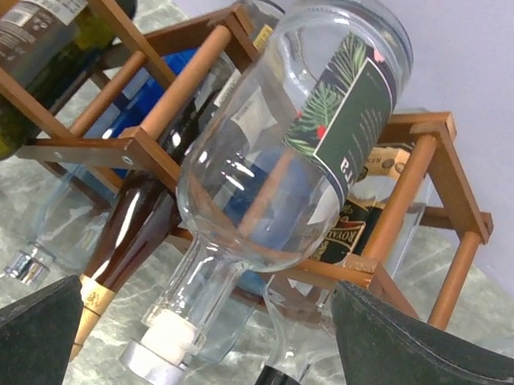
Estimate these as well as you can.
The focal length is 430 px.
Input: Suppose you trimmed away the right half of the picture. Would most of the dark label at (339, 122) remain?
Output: No.
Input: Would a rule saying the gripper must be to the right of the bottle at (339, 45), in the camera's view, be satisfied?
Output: No.
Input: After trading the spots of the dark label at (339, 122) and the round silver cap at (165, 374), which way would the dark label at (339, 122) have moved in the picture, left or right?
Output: Left.
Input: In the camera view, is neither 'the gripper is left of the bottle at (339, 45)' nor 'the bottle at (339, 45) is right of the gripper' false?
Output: Yes.
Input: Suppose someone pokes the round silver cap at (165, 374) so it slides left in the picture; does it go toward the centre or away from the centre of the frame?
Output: Away from the centre.
